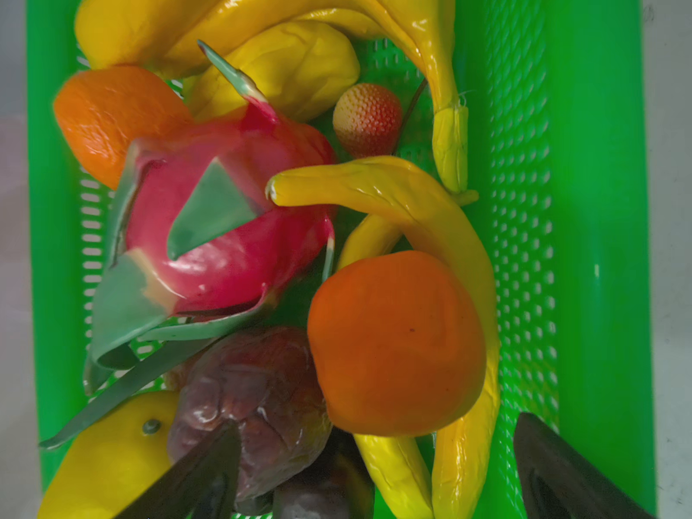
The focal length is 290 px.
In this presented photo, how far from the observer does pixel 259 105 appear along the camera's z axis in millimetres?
137

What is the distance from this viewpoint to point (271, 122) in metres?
0.140

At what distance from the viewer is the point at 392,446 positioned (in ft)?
0.413

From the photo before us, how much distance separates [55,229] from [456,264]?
213 millimetres

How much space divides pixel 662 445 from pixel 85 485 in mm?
270

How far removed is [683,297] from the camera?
0.132 m

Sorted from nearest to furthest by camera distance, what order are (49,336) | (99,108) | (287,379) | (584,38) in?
(584,38) → (287,379) → (99,108) → (49,336)

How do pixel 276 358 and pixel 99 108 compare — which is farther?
pixel 99 108

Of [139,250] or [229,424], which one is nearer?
[229,424]

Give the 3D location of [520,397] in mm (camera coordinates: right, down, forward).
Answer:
(77, 57, 120)

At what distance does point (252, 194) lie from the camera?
0.400 ft

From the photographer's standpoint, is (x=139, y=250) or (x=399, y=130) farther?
(x=399, y=130)

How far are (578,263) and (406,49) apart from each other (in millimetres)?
113

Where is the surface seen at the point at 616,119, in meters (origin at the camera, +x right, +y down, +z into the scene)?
(0.067, -0.033, 0.068)

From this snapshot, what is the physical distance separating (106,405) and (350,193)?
0.142m

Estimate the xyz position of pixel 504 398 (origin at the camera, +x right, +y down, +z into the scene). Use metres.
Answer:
(0.078, 0.064, 0.133)

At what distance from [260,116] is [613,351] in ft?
0.510

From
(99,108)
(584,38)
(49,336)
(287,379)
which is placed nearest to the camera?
(584,38)

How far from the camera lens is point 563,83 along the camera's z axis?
0.078 m

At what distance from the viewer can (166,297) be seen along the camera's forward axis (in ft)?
0.404

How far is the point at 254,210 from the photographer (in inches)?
4.79

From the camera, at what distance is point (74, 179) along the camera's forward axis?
17.7 centimetres

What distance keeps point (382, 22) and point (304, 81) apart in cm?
4.8
